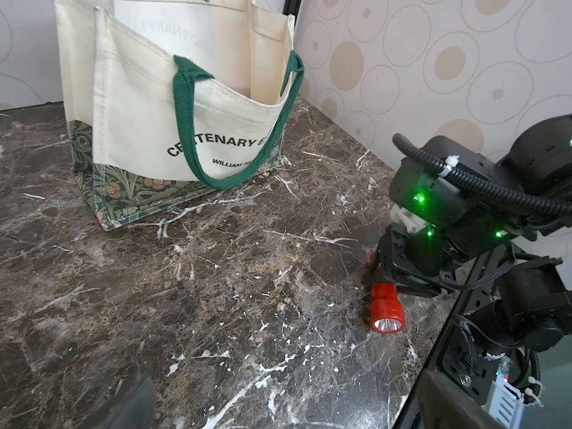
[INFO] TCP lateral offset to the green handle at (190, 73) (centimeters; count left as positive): 8.2
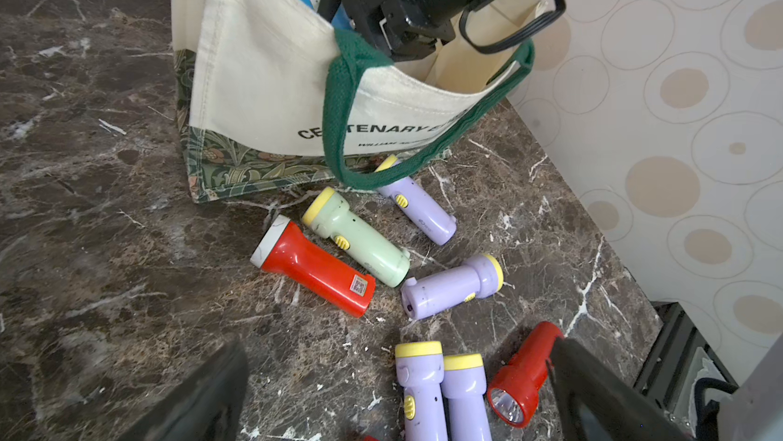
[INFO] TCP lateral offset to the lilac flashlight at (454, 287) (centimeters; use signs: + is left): -6.1
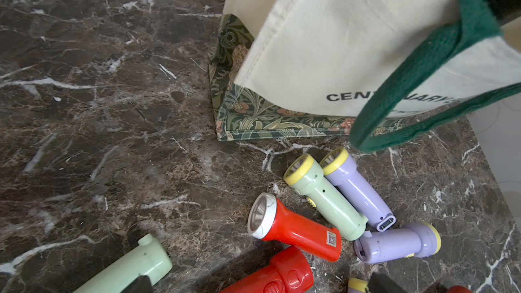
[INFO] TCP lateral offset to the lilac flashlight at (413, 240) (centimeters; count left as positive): -21.2
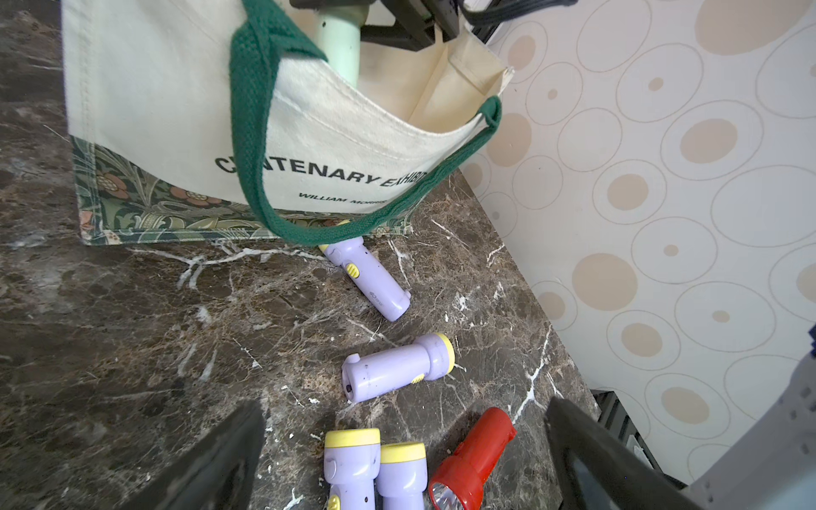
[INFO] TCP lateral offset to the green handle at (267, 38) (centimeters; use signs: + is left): 5.2
